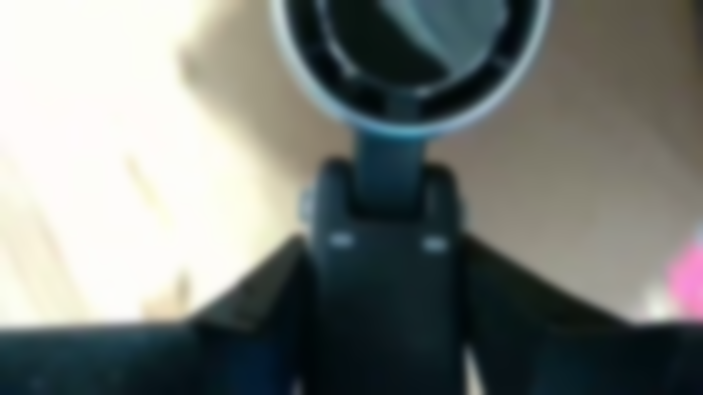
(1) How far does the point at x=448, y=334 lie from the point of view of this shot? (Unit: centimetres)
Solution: Around 8.1 centimeters
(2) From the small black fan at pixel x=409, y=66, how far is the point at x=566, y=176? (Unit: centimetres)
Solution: Around 15.8 centimeters
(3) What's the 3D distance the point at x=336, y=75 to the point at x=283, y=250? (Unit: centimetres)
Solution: Around 4.5 centimeters
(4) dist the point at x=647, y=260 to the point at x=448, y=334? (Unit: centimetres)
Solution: Around 18.6 centimeters
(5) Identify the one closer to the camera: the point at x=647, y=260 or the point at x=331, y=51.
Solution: The point at x=331, y=51
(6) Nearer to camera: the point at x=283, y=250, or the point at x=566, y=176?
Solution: The point at x=283, y=250
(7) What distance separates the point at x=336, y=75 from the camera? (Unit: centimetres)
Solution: Around 8.4 centimeters
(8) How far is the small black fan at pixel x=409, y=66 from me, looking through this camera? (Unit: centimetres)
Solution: Around 8.3 centimeters
